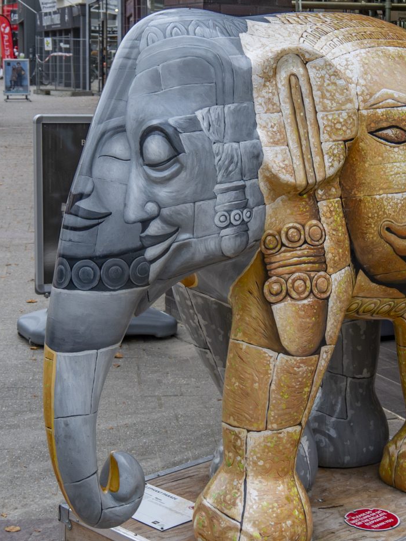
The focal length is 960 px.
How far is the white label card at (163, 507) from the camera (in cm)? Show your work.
Edge pixels: (141, 500), (190, 521)
Real span ~ 18.8 cm
Span in pixels = sqrt((190 - 141)**2 + (521 - 500)**2) = 53 px
Depth = focal length * real span / span in pixels = 960 * 18.8 / 53 = 340.5 cm
